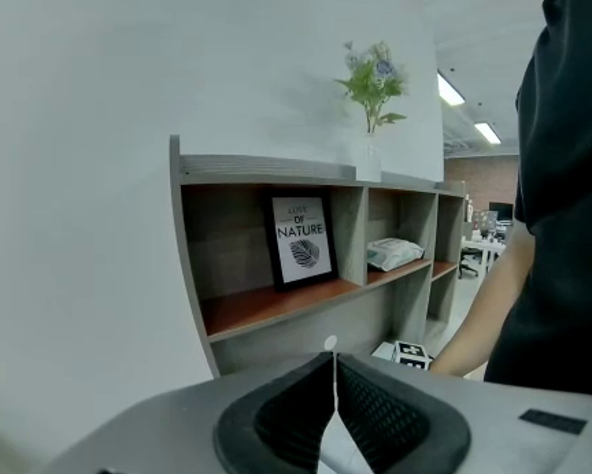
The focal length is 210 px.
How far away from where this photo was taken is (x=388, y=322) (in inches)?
26.93

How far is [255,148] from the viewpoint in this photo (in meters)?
0.40

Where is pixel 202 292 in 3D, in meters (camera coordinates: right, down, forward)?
(-0.181, 0.102, 0.379)

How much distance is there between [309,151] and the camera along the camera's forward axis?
0.46 metres

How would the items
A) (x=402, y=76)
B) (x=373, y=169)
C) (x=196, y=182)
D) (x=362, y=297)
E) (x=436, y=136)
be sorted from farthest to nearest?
(x=436, y=136)
(x=362, y=297)
(x=373, y=169)
(x=402, y=76)
(x=196, y=182)

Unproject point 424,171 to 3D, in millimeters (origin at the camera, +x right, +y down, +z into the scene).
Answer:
(482, -262, 682)

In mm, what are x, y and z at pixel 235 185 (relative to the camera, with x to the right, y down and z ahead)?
(-87, -72, 291)

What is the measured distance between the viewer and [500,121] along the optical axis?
262.1 cm

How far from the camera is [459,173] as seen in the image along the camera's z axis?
4500 mm

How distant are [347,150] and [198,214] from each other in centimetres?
38.2

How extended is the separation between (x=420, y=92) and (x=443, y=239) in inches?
23.87

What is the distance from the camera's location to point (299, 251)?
0.43 metres

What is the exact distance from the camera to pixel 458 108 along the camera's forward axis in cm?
273.2

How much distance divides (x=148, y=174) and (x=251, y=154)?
0.19m

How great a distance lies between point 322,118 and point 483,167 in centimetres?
607.9

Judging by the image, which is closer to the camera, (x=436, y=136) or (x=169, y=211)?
(x=169, y=211)

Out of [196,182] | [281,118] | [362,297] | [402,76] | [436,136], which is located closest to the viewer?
[196,182]

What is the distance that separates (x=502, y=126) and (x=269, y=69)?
17.634ft

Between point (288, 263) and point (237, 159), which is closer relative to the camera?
point (237, 159)

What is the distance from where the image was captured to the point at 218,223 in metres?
0.39

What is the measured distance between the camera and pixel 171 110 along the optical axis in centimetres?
32.2

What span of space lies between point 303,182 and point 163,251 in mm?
267

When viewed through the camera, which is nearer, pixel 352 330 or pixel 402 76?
pixel 402 76
